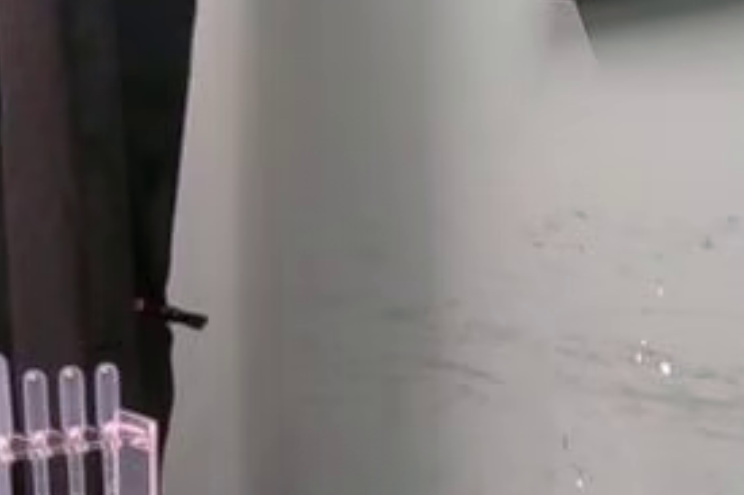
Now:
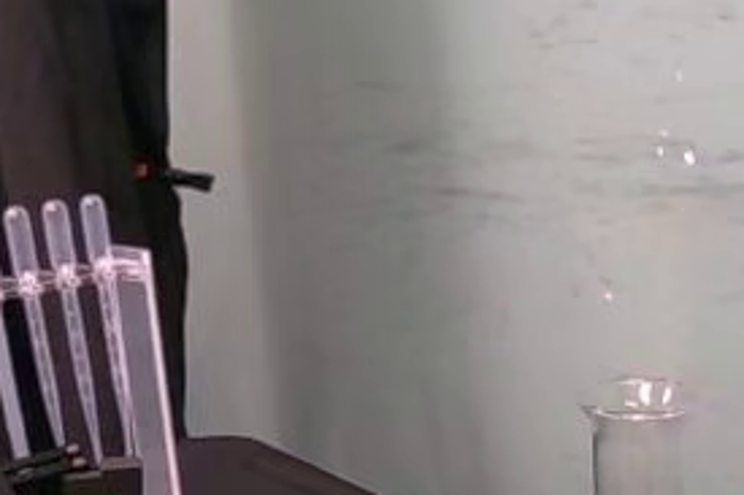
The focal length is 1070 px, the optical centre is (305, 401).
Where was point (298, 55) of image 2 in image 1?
[301, 213]
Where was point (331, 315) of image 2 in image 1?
[308, 461]
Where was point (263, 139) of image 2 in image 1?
[259, 284]
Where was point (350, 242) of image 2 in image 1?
[334, 394]
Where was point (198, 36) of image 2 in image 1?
[206, 179]
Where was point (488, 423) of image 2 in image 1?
out of view
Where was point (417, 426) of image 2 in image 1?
out of view
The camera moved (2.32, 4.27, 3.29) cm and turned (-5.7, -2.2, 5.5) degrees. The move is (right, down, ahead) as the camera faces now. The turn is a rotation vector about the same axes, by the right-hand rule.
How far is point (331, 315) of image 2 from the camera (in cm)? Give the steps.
Same point in image 1: (308, 461)
Lens distortion: small
Without the rotation = (308, 461) rotated by (5.7, 2.2, -5.5) degrees = (350, 352)
Disparity in y = 352 − 315 = 37 px
Pixels from centre = 352 − 401 = -49 px
Depth = (focal length × move down − pixels from centre × move ahead) ÷ disparity = (1070 × 4.27 − (-49) × 3.29) ÷ 37 = (4568.9 − (-161.21)) ÷ 37 = 4730.11 ÷ 37 = 127.8 cm
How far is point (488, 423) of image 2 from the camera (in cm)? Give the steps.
Same point in image 1: out of view, so can't triangulate
Estimated depth ≈ 106.5 cm
